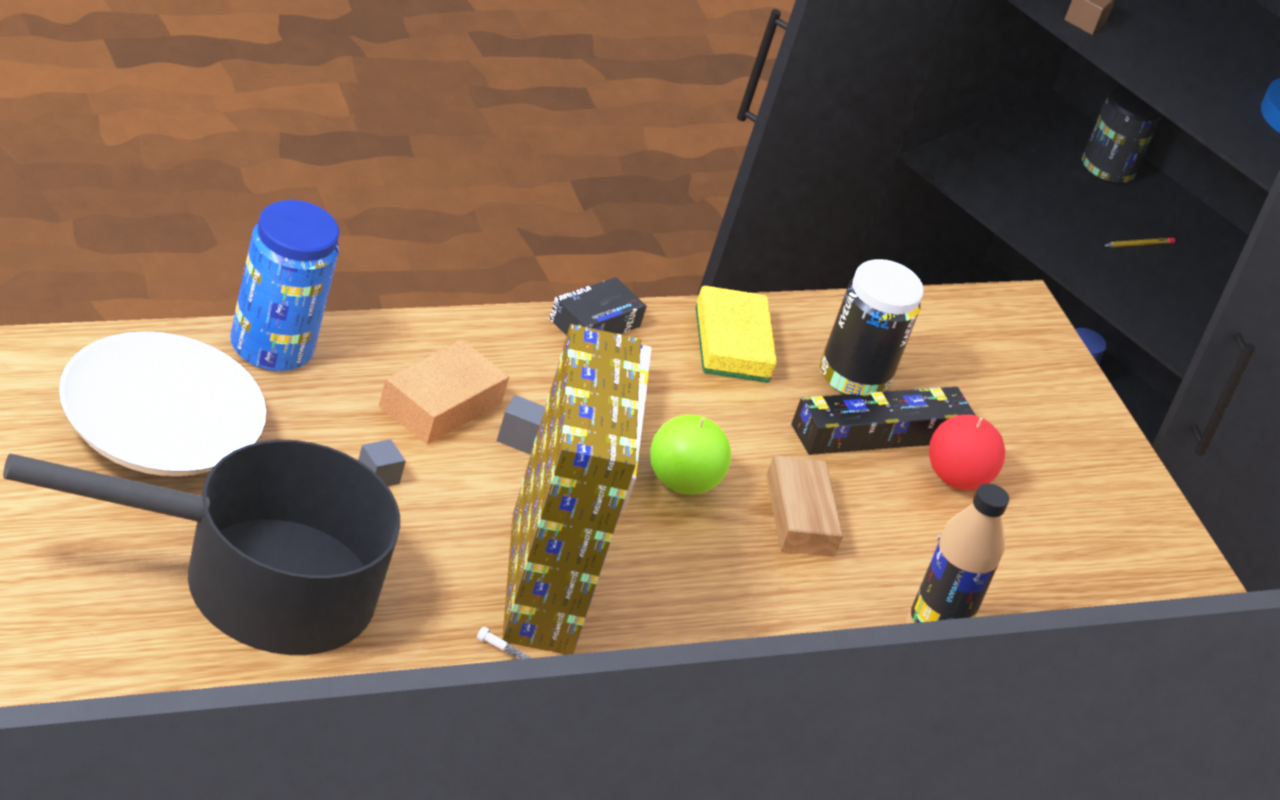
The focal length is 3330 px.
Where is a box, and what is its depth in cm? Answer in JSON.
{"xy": [443, 391], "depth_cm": 307.2}
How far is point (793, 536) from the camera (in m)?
3.062
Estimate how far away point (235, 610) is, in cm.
279.5
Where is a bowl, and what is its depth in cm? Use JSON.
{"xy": [161, 402], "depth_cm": 301.2}
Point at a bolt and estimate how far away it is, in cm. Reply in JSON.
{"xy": [500, 644], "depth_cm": 287.8}
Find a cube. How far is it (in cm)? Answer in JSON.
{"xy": [383, 460], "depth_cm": 298.8}
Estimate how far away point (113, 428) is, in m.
2.970
